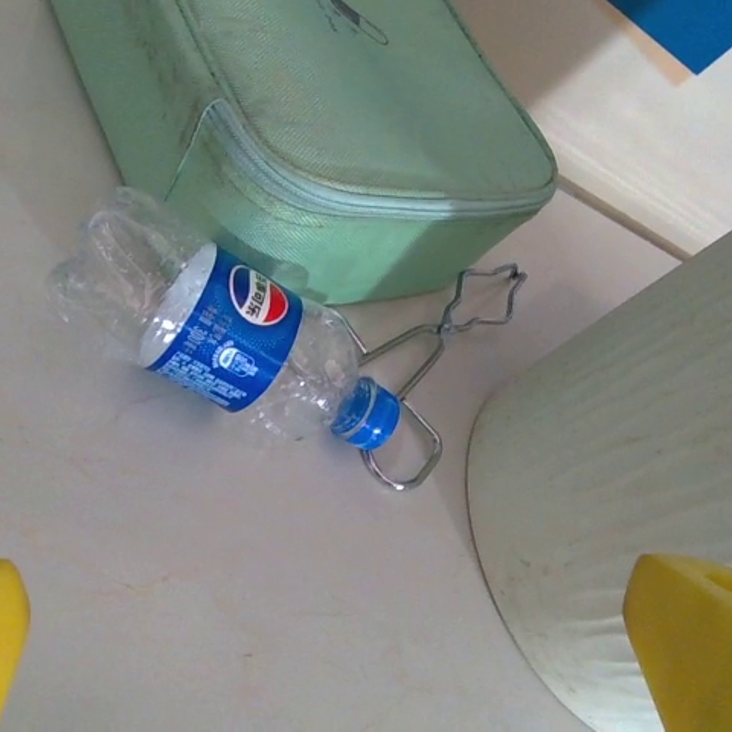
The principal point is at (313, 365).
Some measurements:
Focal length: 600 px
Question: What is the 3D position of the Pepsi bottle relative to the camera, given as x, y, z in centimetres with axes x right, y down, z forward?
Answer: (-4.1, -1.6, 21.5)

